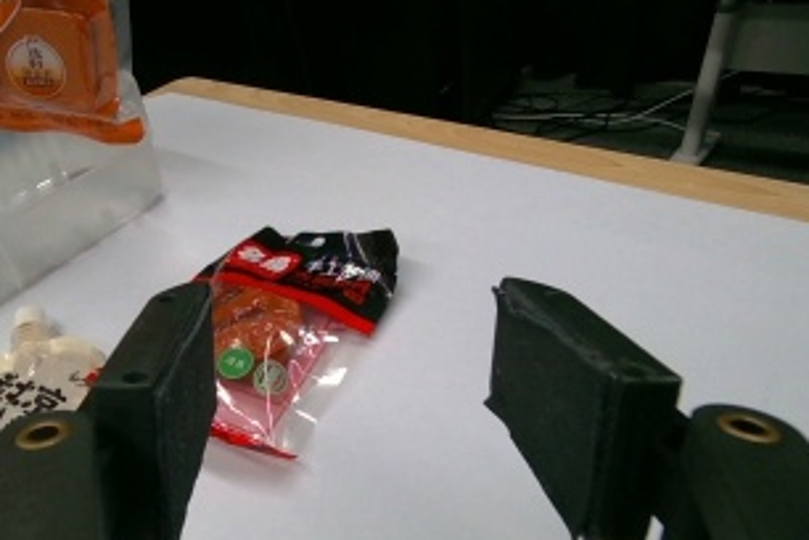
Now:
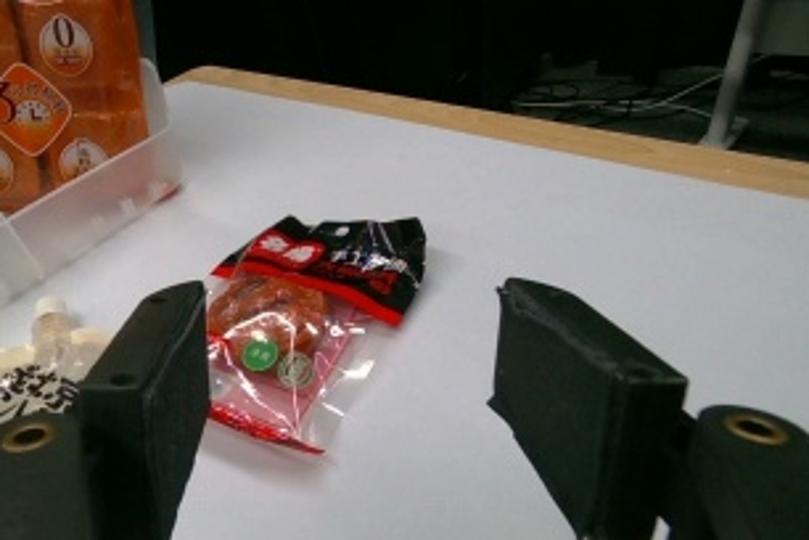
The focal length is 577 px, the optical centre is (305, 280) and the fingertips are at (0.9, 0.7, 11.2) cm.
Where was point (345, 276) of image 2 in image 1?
[320, 286]
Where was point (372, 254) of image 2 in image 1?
[346, 264]
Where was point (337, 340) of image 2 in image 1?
[311, 348]
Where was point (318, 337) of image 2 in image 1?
[293, 345]
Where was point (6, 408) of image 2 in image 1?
out of view
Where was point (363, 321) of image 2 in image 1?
[337, 330]
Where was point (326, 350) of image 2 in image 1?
[300, 358]
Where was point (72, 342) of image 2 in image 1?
[51, 351]
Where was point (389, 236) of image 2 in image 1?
[364, 247]
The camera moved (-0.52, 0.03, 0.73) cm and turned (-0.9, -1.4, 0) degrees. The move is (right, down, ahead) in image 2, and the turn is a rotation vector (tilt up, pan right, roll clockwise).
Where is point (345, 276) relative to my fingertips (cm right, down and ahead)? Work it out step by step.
Match in image 1: (320, 286)
Lens distortion: small, but the shift is too small to rely on once the turn is undone
Depth by eye ≈ 30.2 cm
Right of the camera = (x - centre x) × depth / focal length = (345 - 305) × 30.2 / 577 = 2.1 cm
Down from the camera = (y - centre y) × depth / focal length = (276 - 280) × 30.2 / 577 = -0.2 cm
From the fingertips = (right, down, depth) - fingertips = (2.1, -0.2, 30.2) - (0.9, 0.7, 11.2) = (1.2, -0.9, 19.0) cm
Is that point where the fingertips would close? no
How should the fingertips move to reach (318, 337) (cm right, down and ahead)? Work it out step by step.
Match in image 1: (293, 345)
Lens distortion: small
With the camera's turn undone = (293, 345) rotated by (0.9, 1.4, 0) degrees = (307, 336)
Shift in x = 307 - 318 = -11 px
Pixels from centre = 307 - 305 = 2 px
Depth = (focal length × move right - pixels from centre × move ahead) / shift = (577 × (-0.52) - 2 × 0.73) / (-11) = (-300.04 - 1.46) / (-11) = -301.5 / (-11) = 27.4 cm
Right of the camera = (x - centre x) × depth / focal length = (318 - 305) × 27.4 / 577 = 0.6 cm
Down from the camera = (y - centre y) × depth / focal length = (337 - 280) × 27.4 / 577 = 2.7 cm
From the fingertips = (right, down, depth) - fingertips = (0.6, 2.7, 27.4) - (0.9, 0.7, 11.2) = (-0.3, 2.0, 16.2) cm
Is that point where the fingertips would close? no
